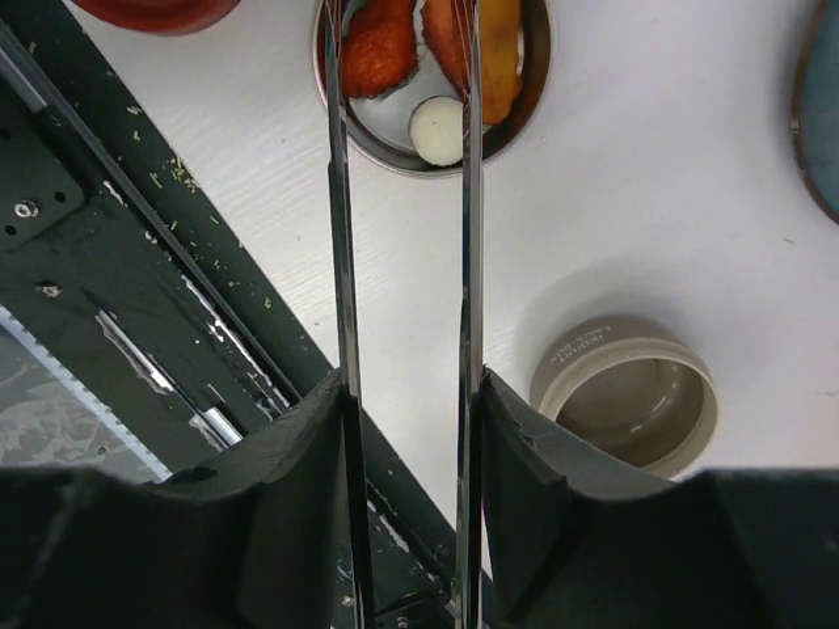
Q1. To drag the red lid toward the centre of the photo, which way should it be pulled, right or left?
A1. right

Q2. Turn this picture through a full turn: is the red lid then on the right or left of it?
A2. left

